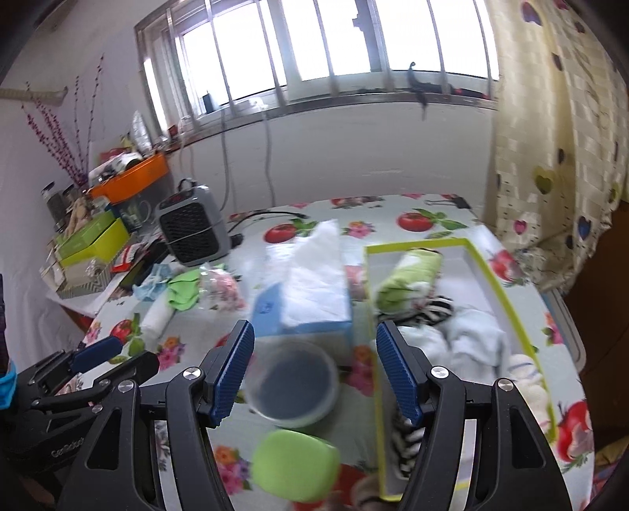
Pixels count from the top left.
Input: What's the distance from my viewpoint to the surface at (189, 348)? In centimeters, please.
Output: about 26.1 cm
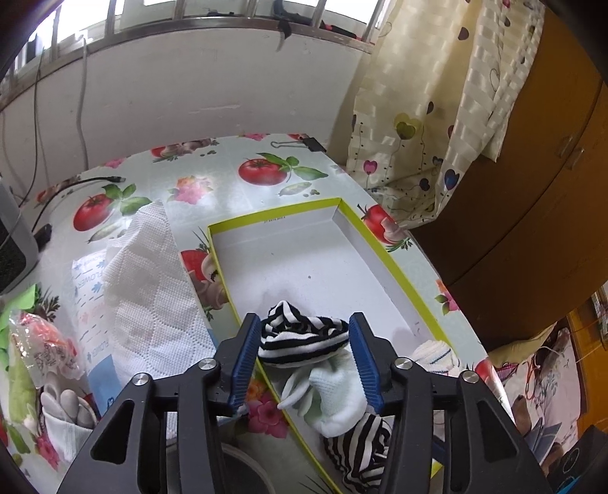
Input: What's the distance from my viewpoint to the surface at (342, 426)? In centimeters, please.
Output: about 10.7 cm
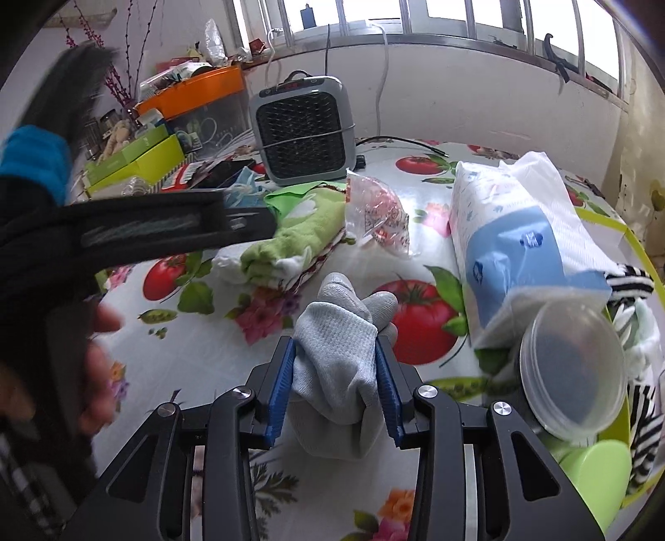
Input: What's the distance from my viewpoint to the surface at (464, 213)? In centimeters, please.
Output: about 15.6 cm
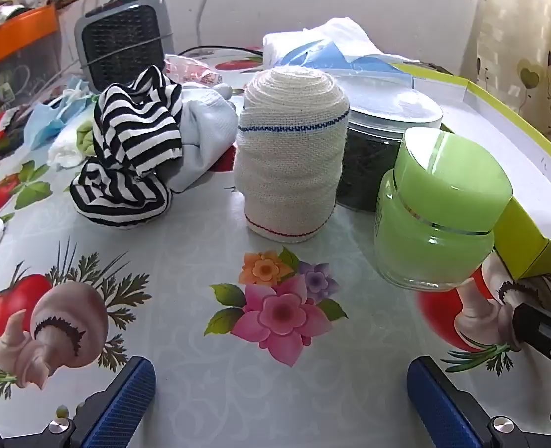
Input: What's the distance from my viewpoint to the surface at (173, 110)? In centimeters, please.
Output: about 16.7 cm
